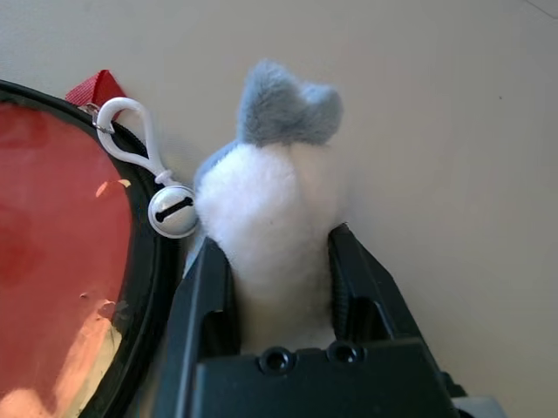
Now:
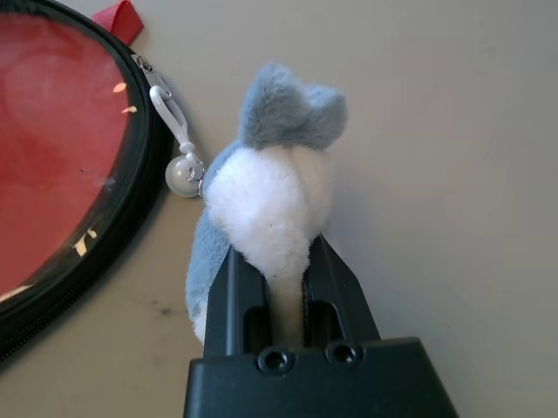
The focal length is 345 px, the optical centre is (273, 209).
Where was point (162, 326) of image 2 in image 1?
out of view
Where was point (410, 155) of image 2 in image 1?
[440, 237]
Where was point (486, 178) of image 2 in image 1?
[522, 252]
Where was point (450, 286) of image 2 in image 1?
[508, 385]
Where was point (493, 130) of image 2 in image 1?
[519, 197]
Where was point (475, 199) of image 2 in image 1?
[515, 279]
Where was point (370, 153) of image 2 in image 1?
[399, 241]
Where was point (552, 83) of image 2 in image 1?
out of view
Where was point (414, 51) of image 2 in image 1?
[425, 119]
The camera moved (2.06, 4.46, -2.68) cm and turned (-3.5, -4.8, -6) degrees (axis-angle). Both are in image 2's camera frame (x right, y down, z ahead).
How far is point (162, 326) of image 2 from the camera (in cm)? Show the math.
In image 1: out of view, so can't triangulate
Depth by eye: about 16.8 cm
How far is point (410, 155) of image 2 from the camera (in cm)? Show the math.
In image 1: (440, 237)
Lens distortion: small
Without the rotation = (440, 237) rotated by (3.5, 4.8, 6) degrees = (473, 236)
Parallax in y = 236 - 155 = 81 px
Pixels from centre = 236 - 209 = 27 px
Depth = (focal length * move down - pixels from centre * move ahead) / parallax = (345 * 4.46 - 27 * (-2.68)) / 81 = (1538.7 - (-72.36)) / 81 = 1611.06 / 81 = 19.9 cm
